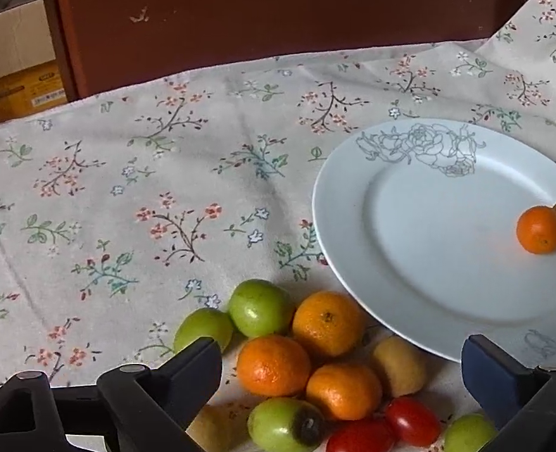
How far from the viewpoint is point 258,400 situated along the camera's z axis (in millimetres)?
215

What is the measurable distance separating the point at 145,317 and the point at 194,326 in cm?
4.0

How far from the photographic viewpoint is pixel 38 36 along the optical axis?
42.3cm

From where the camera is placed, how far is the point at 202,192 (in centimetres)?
30.4

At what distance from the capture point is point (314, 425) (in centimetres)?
18.0

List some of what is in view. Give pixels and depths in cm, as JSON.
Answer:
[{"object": "plate", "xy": [405, 300], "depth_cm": 23.4}]

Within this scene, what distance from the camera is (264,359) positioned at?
19.7cm

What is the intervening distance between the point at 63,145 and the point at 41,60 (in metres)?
0.18

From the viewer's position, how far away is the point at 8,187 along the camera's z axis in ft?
1.02

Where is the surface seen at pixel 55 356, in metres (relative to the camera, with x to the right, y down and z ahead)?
(-0.121, 0.068, 0.227)

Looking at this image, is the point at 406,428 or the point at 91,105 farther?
the point at 91,105

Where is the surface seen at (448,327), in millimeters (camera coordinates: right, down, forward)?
(85, 51, 222)

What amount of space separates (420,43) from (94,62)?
29.6 cm

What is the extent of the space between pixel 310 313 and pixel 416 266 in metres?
0.07

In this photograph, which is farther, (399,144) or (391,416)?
(399,144)

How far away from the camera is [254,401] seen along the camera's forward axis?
21.5cm

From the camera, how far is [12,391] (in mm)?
85
